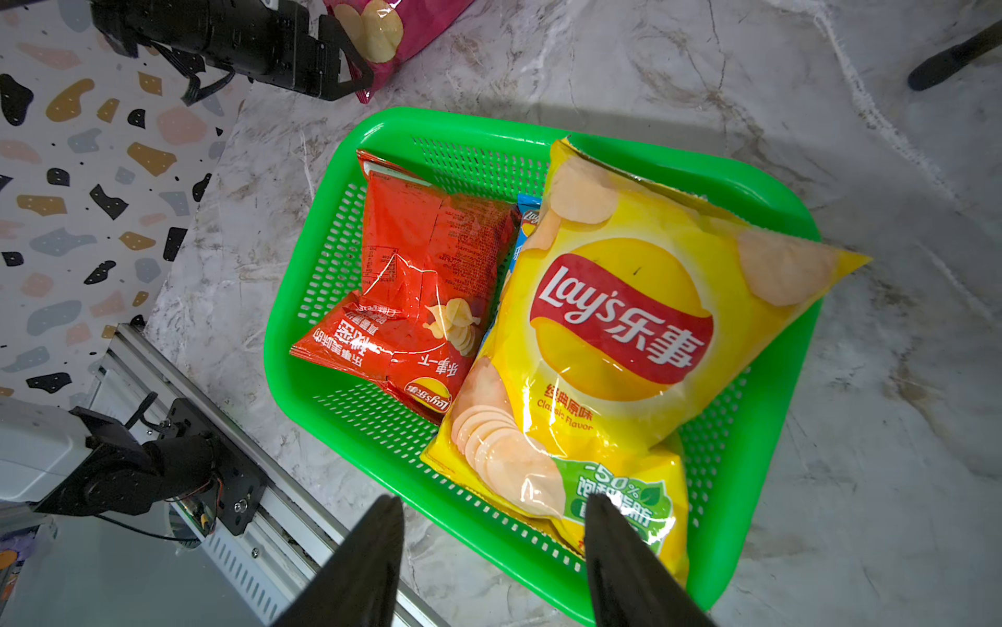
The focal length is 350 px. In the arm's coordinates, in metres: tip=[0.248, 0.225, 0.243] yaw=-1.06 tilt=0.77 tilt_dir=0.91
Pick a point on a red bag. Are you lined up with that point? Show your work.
Red bag: at (402, 334)
Going straight down, the gripper lands at: (558, 461)
Gap right in the image ≈ -0.141 m
Gap up in the image ≈ 0.078 m
Image right, in the arm's axes = (cos(yaw), sin(yaw)) = (cos(-1.06), sin(-1.06)) = (0.489, -0.872)
Image up, in the arm's axes = (-sin(yaw), cos(yaw)) = (0.872, 0.489)
Move = gap right × image right + gap up × image up = -0.141 × (0.489, -0.872) + 0.078 × (0.872, 0.489) = (-0.001, 0.161) m
Target = tip + move = (0.248, 0.225) + (-0.001, 0.161) = (0.247, 0.386) m
Distance to move = √((-0.001)² + 0.161²) = 0.161 m
Lined up (within 0.02 m)? 0.161 ≥ 0.02, so no
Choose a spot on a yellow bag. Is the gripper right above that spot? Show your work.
Yellow bag: at (652, 292)
Going straight down, the gripper lands at: (558, 461)
Gap right in the image ≈ 0.048 m
Gap up in the image ≈ 0.074 m
Image right, in the arm's axes = (cos(yaw), sin(yaw)) = (cos(-1.06), sin(-1.06)) = (0.489, -0.872)
Image up, in the arm's axes = (-sin(yaw), cos(yaw)) = (0.872, 0.489)
Move = gap right × image right + gap up × image up = 0.048 × (0.489, -0.872) + 0.074 × (0.872, 0.489) = (0.088, -0.006) m
Target = tip + move = (0.248, 0.225) + (0.088, -0.006) = (0.336, 0.219) m
Distance to move = √(0.088² + (-0.006)²) = 0.088 m
Lined up (within 0.02 m)? 0.088 ≥ 0.02, so no
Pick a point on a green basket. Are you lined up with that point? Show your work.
Green basket: at (485, 158)
Going straight down, the gripper lands at: (558, 461)
Gap right in the image ≈ -0.065 m
Gap up in the image ≈ 0.213 m
Image right, in the arm's axes = (cos(yaw), sin(yaw)) = (cos(-1.06), sin(-1.06)) = (0.489, -0.872)
Image up, in the arm's axes = (-sin(yaw), cos(yaw)) = (0.872, 0.489)
Move = gap right × image right + gap up × image up = -0.065 × (0.489, -0.872) + 0.213 × (0.872, 0.489) = (0.154, 0.161) m
Target = tip + move = (0.248, 0.225) + (0.154, 0.161) = (0.402, 0.386) m
Distance to move = √(0.154² + 0.161²) = 0.223 m
Lined up (within 0.02 m)? 0.223 ≥ 0.02, so no
